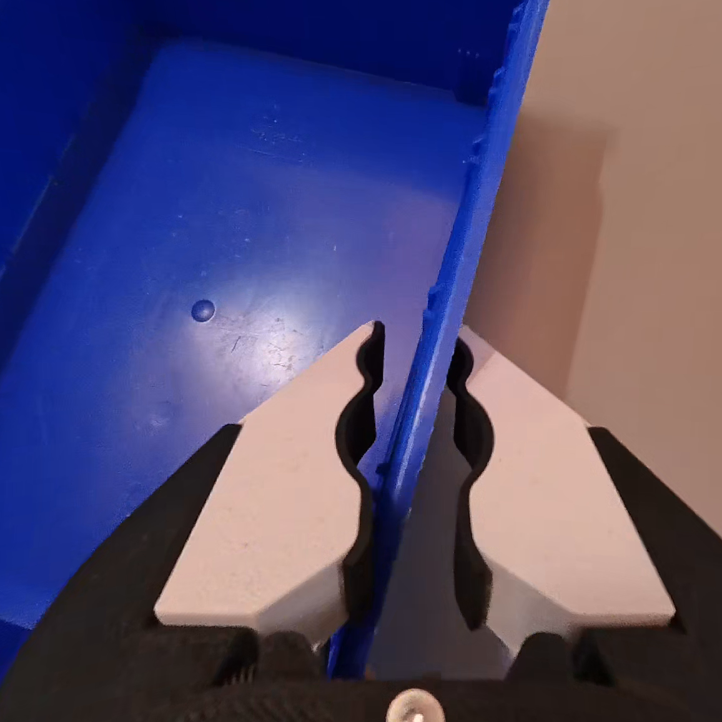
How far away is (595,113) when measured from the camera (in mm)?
222

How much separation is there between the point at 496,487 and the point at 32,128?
24.5 cm

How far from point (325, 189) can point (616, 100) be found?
0.140 metres

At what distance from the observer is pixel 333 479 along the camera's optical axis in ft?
0.271

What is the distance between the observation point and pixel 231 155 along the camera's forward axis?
0.235 m

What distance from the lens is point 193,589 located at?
2.67 inches

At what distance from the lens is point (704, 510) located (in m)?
0.172

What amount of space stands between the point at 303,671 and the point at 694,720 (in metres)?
0.042

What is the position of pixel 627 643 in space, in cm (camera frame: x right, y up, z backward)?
(3.2, -3.4, -5.6)

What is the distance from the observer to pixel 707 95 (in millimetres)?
217

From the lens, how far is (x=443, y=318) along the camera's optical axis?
4.14 inches

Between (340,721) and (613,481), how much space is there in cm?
5.4

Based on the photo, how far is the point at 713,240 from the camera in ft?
0.651

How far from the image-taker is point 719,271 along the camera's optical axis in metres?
0.195

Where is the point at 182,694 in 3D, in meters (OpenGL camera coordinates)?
(-0.019, -0.036, -0.057)

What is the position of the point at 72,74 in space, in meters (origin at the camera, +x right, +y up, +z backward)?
(-0.122, 0.124, -0.236)
